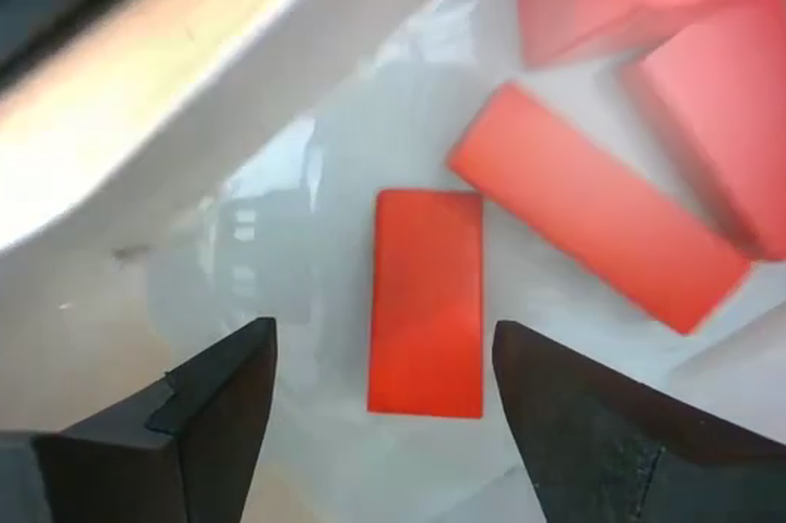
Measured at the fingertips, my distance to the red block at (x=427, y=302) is 3.1 cm.
